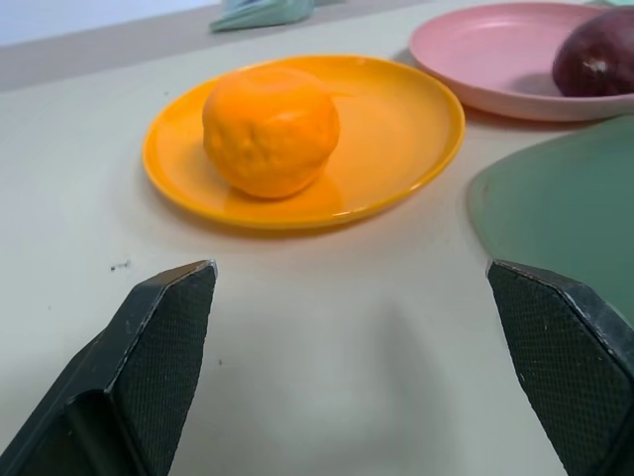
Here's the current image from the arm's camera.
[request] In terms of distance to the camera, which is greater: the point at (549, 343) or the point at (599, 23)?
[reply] the point at (599, 23)
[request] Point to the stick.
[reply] no stick visible
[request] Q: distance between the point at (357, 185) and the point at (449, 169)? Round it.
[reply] about 0.06 m
